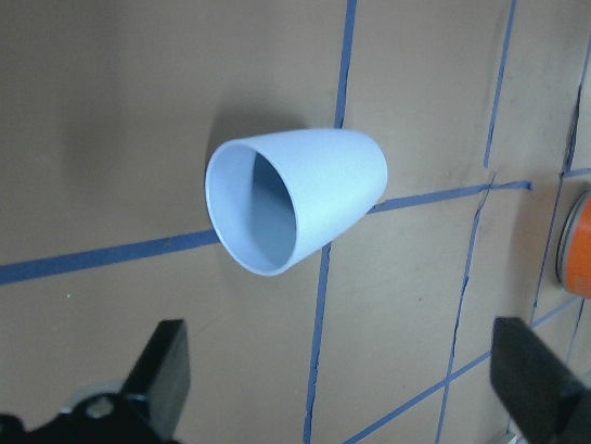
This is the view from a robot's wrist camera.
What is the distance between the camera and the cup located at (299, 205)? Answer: about 260 millimetres
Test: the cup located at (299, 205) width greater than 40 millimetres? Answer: yes
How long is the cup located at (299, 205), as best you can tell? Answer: about 113 millimetres
